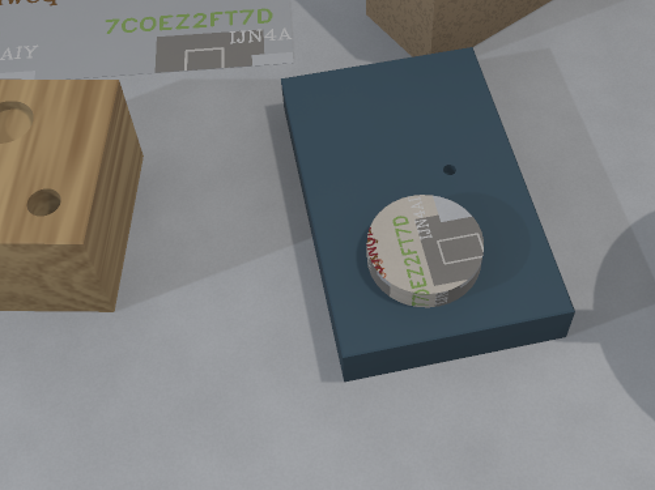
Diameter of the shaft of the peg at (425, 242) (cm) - 3.5 centimeters
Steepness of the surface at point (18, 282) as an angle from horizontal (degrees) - 90 deg
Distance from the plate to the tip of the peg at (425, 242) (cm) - 0.8 centimeters
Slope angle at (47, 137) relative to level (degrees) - 0 deg
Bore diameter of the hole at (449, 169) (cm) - 0.4 centimeters
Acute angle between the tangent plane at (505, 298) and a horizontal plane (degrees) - 0 deg
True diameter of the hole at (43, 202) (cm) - 1.0 centimeters
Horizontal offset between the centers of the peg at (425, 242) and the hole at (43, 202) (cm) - 11.0 centimeters
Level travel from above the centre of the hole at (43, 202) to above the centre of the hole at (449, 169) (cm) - 12.3 centimeters
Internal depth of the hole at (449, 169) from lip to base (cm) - 0.4 centimeters
